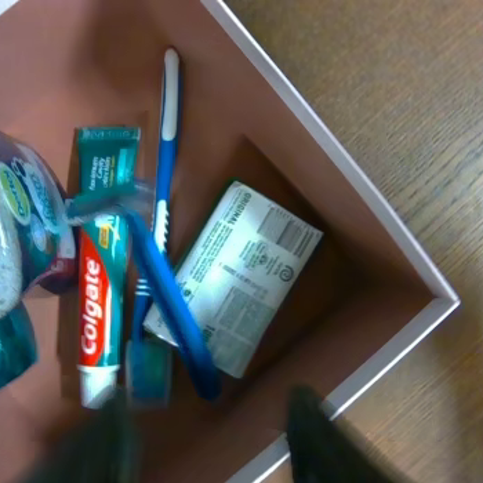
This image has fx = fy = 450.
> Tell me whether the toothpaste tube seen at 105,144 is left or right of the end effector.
Left for the toothpaste tube seen at 105,144.
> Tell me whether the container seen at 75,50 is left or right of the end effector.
Left for the container seen at 75,50.
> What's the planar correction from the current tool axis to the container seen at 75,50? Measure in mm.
It's 67 mm to the left and 64 mm up in the gripper's frame.
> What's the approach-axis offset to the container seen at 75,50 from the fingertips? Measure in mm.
The container seen at 75,50: 169 mm.
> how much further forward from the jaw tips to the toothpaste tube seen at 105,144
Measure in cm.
About 16.5 cm along the axis.
